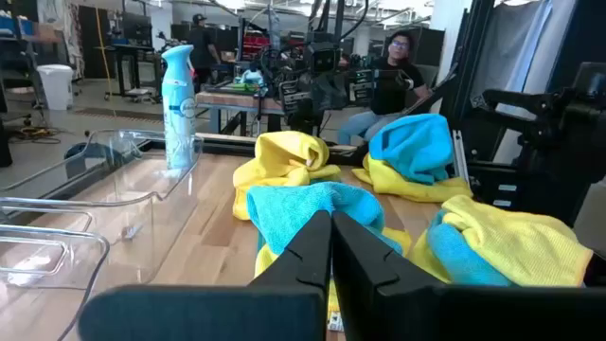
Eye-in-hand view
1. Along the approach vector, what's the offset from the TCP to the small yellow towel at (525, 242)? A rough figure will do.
18 centimetres
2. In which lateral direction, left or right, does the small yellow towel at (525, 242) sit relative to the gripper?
right
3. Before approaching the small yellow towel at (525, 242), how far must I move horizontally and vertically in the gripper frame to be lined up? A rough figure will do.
right 22 centimetres and down 12 centimetres
